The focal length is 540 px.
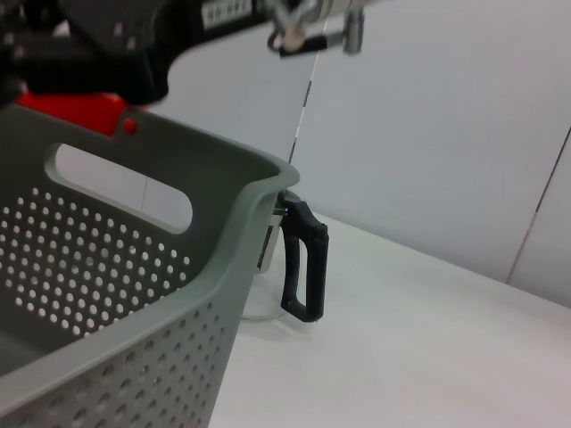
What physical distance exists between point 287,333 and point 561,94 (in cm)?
53.2

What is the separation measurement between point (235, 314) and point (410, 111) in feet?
2.112

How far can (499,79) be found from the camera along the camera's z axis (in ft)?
2.545

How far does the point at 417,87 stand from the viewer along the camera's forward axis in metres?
0.816

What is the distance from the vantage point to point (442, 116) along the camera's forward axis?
0.810m

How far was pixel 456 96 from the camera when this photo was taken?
0.800 m

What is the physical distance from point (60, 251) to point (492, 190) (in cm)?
64.3

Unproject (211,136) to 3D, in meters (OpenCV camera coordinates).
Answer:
(-0.037, -0.044, 0.297)

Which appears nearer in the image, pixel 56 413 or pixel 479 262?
pixel 56 413

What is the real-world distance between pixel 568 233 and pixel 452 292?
0.704 ft

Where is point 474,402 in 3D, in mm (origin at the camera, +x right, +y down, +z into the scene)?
(167, 159, 471)

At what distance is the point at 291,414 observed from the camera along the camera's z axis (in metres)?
0.394

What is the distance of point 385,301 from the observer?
62.4 cm

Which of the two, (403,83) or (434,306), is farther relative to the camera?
(403,83)

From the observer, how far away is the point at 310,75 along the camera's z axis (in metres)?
0.868

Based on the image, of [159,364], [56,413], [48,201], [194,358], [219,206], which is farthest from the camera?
[48,201]

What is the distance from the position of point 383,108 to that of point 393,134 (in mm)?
43

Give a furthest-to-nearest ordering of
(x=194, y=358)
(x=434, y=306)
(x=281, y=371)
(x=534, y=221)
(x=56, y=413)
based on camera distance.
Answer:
(x=534, y=221), (x=434, y=306), (x=281, y=371), (x=194, y=358), (x=56, y=413)

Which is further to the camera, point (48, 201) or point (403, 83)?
point (403, 83)

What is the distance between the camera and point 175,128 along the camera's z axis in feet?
1.007

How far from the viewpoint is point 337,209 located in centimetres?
89.7

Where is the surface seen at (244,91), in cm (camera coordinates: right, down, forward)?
(-4.7, -17.2, 74.1)

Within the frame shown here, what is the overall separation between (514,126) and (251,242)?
659mm
